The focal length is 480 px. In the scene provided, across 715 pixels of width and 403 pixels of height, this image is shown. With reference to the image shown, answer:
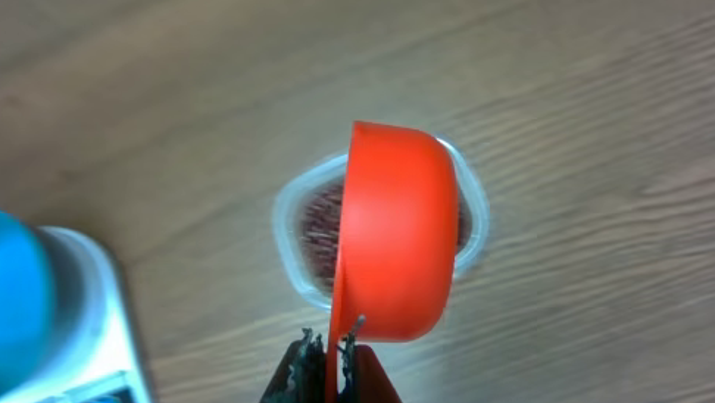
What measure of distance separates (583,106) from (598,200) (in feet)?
0.281

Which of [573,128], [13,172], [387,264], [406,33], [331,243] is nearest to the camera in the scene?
[387,264]

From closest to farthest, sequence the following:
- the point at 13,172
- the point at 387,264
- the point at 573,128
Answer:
the point at 387,264
the point at 573,128
the point at 13,172

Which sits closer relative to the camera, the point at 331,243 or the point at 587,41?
the point at 331,243

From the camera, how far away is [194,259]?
0.459m

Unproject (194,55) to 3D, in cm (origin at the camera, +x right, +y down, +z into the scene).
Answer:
(-17.2, -15.5, 49.7)

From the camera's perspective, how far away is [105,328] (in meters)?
0.436

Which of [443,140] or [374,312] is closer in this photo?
[374,312]

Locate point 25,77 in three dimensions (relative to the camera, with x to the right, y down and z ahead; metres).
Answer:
(-0.376, -0.141, 0.524)

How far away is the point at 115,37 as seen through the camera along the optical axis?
515 mm

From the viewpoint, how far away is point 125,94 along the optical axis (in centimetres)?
50.1

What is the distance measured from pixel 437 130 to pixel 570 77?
0.128m

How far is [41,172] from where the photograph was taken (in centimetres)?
50.1

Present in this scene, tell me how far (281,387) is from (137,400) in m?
0.428

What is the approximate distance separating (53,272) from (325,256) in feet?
0.725

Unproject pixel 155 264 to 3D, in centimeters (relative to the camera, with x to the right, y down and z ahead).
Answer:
(-19.9, 6.2, 46.5)

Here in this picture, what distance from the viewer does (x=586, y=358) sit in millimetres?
397

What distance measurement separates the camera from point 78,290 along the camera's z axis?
41.4 cm

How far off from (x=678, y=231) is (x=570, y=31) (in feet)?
0.656

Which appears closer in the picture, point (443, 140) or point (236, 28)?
point (443, 140)

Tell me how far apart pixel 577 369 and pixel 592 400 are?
0.026 m

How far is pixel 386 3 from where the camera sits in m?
0.475

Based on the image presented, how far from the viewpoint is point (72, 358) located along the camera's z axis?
0.424m
